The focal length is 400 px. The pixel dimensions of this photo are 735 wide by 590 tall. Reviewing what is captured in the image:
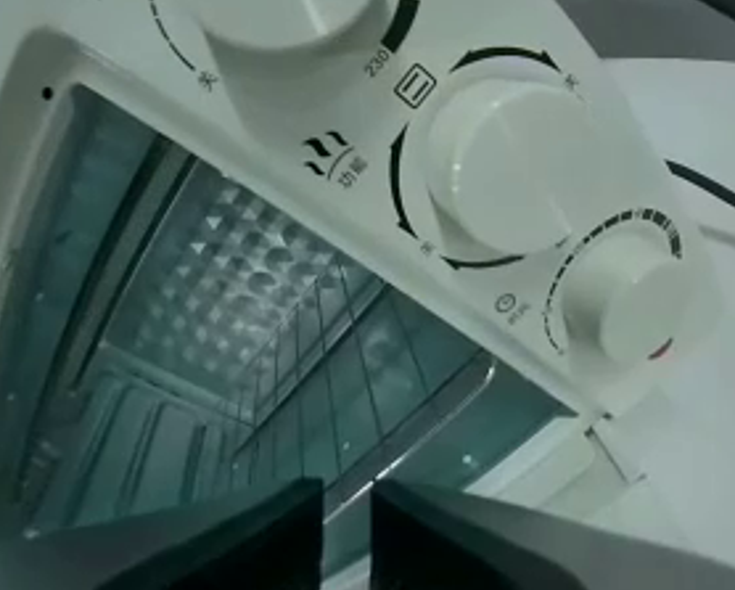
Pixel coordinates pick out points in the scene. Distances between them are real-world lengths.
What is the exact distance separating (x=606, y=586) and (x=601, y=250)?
8.4 centimetres

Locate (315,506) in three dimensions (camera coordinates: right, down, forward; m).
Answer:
(-0.013, 0.054, 0.096)

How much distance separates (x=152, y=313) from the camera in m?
0.367

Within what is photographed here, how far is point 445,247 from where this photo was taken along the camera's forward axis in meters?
0.098

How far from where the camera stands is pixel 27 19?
0.176 ft

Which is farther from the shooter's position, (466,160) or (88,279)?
(88,279)

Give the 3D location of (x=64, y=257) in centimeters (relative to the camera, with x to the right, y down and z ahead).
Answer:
(-12.2, -1.4, 13.6)

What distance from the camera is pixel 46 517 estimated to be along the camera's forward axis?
0.224 m

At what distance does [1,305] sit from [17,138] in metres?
0.058

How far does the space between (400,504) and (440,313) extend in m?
0.053

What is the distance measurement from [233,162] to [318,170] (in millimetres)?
19

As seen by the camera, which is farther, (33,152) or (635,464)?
(635,464)

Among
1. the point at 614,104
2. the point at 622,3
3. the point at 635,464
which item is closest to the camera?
the point at 614,104

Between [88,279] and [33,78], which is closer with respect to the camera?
[33,78]

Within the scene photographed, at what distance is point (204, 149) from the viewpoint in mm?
80

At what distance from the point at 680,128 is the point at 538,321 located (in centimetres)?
22.5

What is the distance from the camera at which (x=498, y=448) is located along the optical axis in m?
0.184

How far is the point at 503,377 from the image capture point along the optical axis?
0.146 meters

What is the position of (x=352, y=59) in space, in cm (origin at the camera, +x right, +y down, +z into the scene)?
(-0.2, -4.7, 7.2)

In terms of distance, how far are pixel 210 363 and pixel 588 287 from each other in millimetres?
390

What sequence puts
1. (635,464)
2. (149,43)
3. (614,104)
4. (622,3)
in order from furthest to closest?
1. (622,3)
2. (635,464)
3. (614,104)
4. (149,43)

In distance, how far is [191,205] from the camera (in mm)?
323

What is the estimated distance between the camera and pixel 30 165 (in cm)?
7.5
